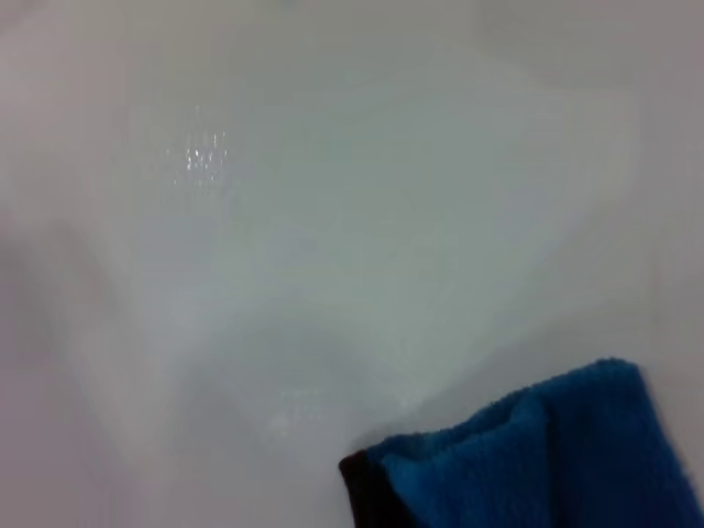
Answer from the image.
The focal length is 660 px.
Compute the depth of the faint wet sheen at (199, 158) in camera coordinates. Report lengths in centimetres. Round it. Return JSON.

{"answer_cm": 27}

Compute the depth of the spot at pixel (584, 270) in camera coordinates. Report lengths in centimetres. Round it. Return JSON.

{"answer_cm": 22}

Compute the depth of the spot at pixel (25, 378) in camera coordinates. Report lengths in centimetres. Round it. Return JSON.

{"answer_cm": 27}

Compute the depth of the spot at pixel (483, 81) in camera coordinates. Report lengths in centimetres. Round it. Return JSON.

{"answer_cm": 24}

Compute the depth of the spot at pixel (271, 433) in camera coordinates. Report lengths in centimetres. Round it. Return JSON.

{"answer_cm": 24}

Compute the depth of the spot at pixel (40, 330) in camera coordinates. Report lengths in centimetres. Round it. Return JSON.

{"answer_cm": 27}

